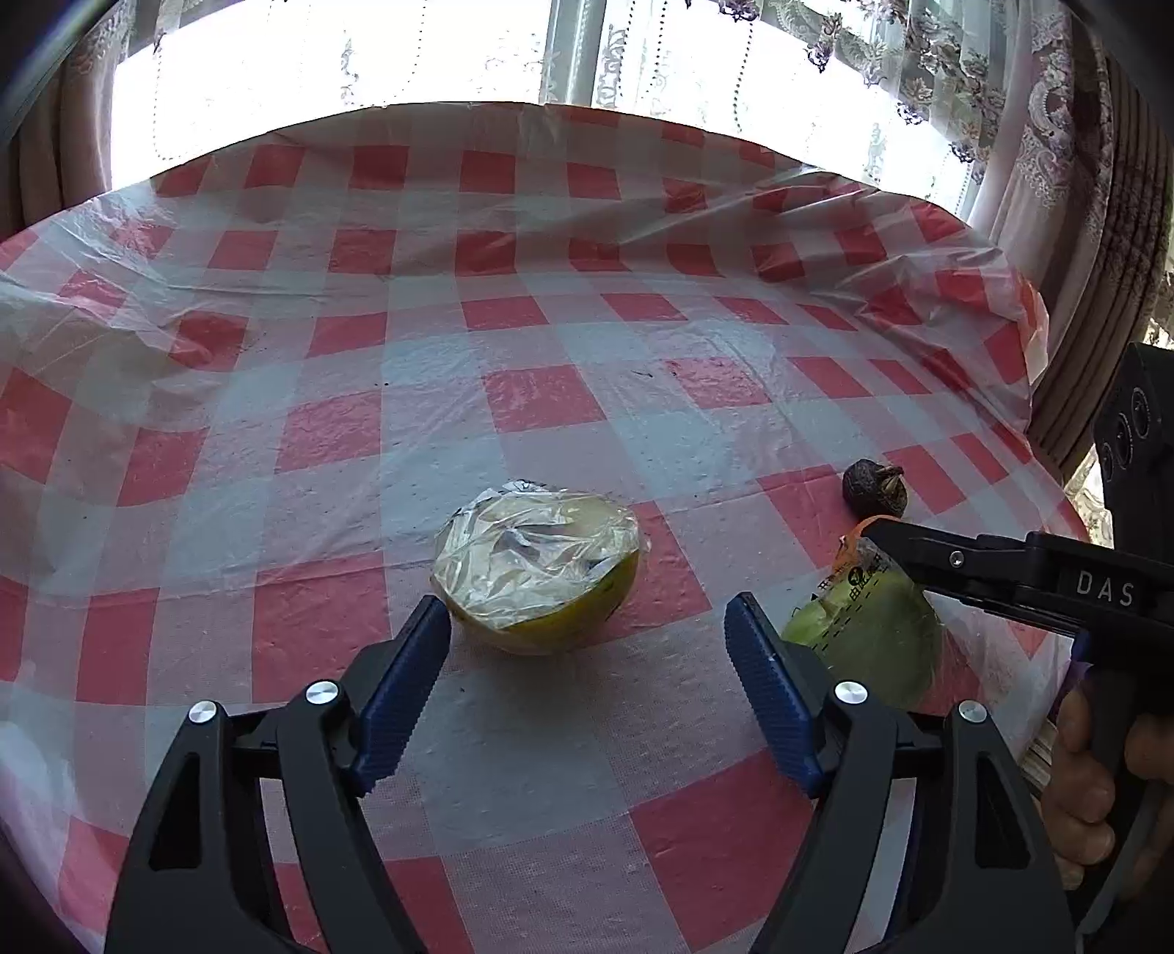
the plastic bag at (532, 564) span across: 5.8 cm
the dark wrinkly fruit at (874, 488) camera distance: 19.0 cm
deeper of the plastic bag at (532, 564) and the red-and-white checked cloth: the red-and-white checked cloth
